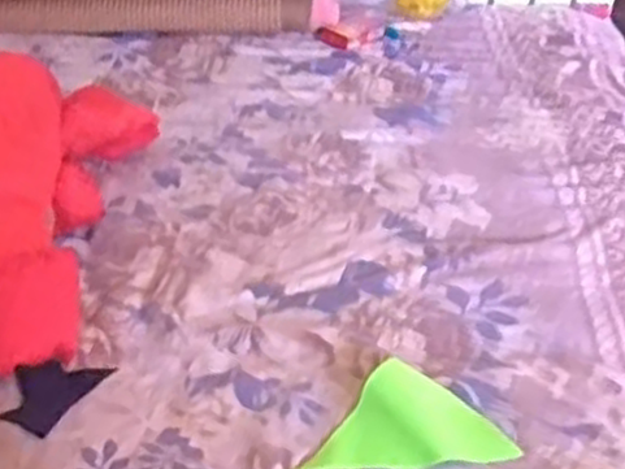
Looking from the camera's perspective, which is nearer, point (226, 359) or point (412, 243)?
point (226, 359)

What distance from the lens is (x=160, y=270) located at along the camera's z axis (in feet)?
3.25

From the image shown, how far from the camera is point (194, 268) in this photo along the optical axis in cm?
99.9

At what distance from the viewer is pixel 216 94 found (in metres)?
1.33

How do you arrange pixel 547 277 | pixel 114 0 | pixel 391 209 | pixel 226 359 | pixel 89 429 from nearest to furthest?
pixel 89 429
pixel 226 359
pixel 547 277
pixel 391 209
pixel 114 0

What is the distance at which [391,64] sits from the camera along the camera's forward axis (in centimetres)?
140.5

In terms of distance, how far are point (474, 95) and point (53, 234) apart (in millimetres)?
646

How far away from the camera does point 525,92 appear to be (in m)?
1.35

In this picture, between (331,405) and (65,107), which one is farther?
(65,107)

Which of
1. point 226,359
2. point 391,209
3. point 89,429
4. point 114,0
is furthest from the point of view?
point 114,0

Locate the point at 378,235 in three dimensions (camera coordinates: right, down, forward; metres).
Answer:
(0.075, 0.002, 1.070)

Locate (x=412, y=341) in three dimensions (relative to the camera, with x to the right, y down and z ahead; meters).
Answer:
(0.099, 0.107, 0.933)

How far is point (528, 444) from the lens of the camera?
821mm

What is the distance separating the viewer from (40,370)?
0.84m

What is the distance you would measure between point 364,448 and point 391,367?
89mm

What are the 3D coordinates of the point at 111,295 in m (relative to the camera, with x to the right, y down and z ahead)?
(-0.209, 0.063, 0.948)

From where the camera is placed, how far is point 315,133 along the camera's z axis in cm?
125.3

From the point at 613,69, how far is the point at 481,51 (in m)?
0.19

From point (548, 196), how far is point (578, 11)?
1.843 feet

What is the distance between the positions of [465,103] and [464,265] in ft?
1.22

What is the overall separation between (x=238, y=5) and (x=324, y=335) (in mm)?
721

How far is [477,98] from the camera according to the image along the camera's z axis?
1339 millimetres

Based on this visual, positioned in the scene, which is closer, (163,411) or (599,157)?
(163,411)
